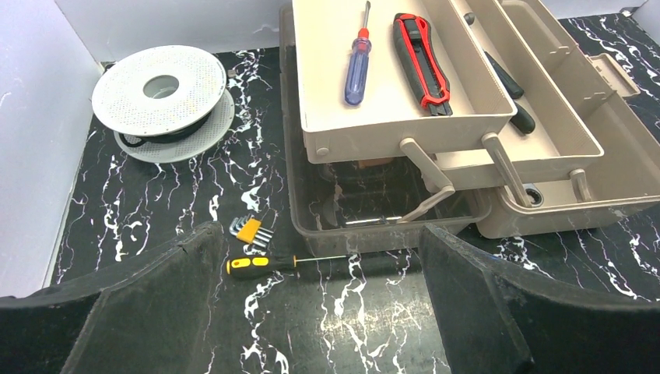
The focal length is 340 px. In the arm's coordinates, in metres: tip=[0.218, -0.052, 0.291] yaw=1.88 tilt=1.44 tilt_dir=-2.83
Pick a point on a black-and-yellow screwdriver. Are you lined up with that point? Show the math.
Black-and-yellow screwdriver: pixel (246, 266)
Spot straight below the gripper: (317, 336)
Offset right in the image ≈ -0.088 m
Offset up in the image ≈ 0.074 m
Image right, in the arm's axes = (cos(yaw), sin(yaw)) = (cos(1.88), sin(1.88)) = (-0.304, 0.953)
Image up, in the arm's axes = (-sin(yaw), cos(yaw)) = (-0.953, -0.304)
Move = offset right · image right + offset up · image up = -0.088 · (-0.304, 0.953) + 0.074 · (-0.953, -0.304) = (-0.044, -0.106) m
New position = tip + move = (0.218, -0.052) + (-0.044, -0.106) = (0.174, -0.158) m
Distance to move = √((-0.044)² + (-0.106)²) = 0.115 m
Lined up (within 0.02 m)? 0.115 ≥ 0.02, so no
